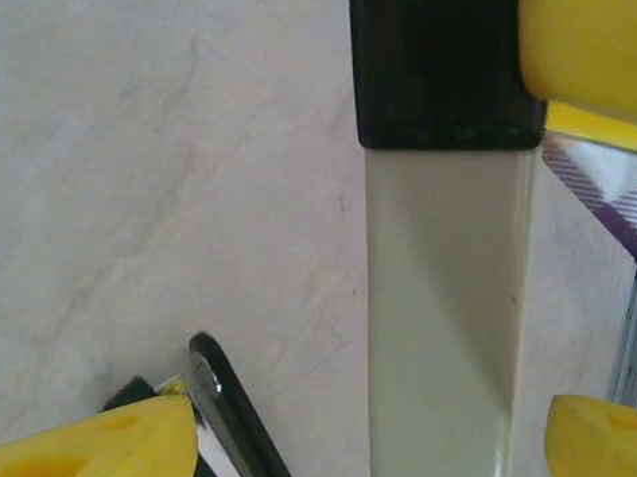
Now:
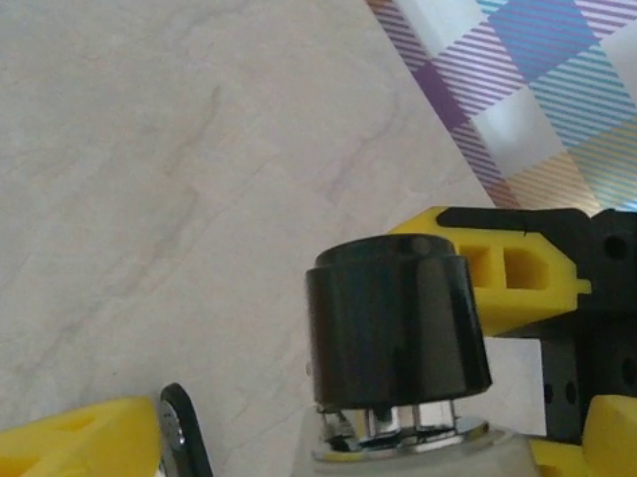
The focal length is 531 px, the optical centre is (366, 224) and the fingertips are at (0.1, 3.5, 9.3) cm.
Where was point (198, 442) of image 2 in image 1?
[239, 390]
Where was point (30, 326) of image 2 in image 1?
[39, 296]
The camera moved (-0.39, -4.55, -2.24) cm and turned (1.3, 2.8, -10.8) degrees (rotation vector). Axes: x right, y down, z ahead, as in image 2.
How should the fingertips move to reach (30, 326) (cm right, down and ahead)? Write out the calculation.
Same point in image 1: (39, 296)
Lens distortion: small
Corrected for the turn = (39, 296) rotated by (-1.3, -2.8, 10.8) degrees = (-8, 243)
Parallax in y = 243 − 326 = -83 px
Pixels from centre = 243 − 224 = 19 px
Depth = (focal length × move down − pixels from centre × move ahead) ÷ parallax = (531 × (-4.55) − 19 × (-2.24)) ÷ (-83) = (-2416.05 − (-42.56)) ÷ (-83) = -2373.49 ÷ (-83) = 28.6 cm
Right of the camera ≈ -18.3 cm
Down from the camera ≈ 5.6 cm
Offset = (right, down, depth) − fingertips = (-18.3, 5.6, 28.6) − (0.1, 3.5, 9.3) = (-18.4, 2.1, 19.3) cm
Between the fingers? no
